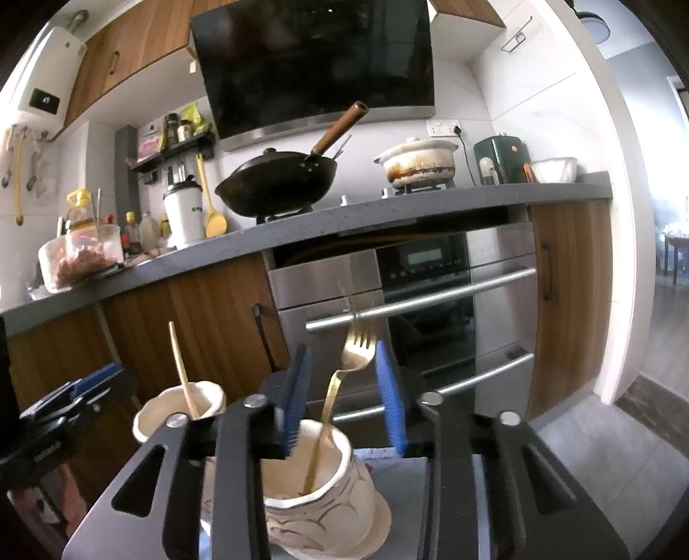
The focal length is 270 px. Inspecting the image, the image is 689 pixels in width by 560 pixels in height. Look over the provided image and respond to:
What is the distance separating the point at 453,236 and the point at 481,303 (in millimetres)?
159

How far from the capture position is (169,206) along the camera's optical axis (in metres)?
0.44

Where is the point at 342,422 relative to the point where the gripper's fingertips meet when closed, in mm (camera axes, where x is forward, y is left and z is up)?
(367, 5, -247)

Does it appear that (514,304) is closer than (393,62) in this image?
Yes

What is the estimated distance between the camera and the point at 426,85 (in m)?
0.82

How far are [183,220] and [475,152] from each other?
1112 mm

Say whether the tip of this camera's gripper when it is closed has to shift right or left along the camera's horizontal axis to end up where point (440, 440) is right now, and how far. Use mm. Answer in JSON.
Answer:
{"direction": "right", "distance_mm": 24}

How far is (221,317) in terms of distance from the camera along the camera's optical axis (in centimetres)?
47.9

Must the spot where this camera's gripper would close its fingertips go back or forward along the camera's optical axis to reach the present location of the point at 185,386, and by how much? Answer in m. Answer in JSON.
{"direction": "forward", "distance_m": 0.056}

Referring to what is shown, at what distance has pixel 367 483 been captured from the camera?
14.5 cm

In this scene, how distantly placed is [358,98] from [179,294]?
924mm

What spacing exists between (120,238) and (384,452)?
2.351 ft

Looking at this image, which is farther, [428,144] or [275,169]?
[428,144]

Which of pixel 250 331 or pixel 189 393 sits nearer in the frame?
pixel 189 393

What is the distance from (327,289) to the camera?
48.9 cm

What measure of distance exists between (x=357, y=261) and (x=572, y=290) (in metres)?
0.61

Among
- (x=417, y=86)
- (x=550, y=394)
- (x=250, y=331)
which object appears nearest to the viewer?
(x=250, y=331)

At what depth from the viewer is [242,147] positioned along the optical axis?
0.93 meters

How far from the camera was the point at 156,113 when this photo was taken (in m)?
0.81

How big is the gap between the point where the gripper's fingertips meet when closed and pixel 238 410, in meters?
0.07

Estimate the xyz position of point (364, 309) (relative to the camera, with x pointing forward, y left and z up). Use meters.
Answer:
(0.500, -0.038, -0.046)

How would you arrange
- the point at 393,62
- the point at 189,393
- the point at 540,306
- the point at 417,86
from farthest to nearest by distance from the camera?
the point at 417,86
the point at 393,62
the point at 540,306
the point at 189,393

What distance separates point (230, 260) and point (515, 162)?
1.05m

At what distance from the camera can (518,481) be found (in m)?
0.04

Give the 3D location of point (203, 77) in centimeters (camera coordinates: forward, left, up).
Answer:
(65.4, 53.0, 77.5)

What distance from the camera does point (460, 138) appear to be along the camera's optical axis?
0.98 m

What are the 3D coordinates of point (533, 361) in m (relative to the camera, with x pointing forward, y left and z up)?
(0.552, -0.499, -0.202)
